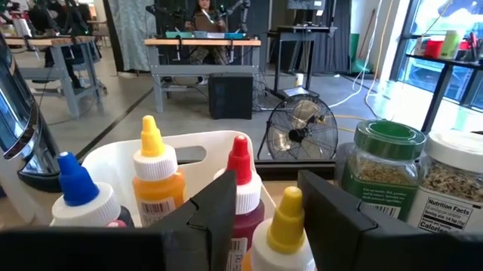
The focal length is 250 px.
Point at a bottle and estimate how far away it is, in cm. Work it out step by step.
Pixel: (158, 181)
Edges: (136, 173), (177, 164)
Apparent size = √((177 − 136)² + (173 − 164)²) = 42 px
True size ≈ 2.6 cm
Depth = focal length × true size ÷ apparent size = 250 × 2.6 ÷ 42 = 15.5 cm
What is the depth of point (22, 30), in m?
2.368
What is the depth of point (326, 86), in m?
4.078
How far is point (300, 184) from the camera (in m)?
0.100
